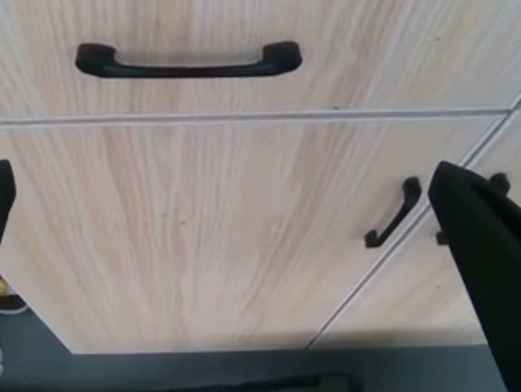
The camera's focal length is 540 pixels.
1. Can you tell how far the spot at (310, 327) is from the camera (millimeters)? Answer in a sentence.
From the lens, the spot at (310, 327) is about 885 mm away.
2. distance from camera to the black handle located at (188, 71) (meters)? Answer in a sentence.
Seen from the camera, the black handle located at (188, 71) lies at a depth of 0.309 m.
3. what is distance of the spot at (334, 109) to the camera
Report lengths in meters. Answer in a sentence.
The spot at (334, 109) appears at a camera distance of 0.378 m.
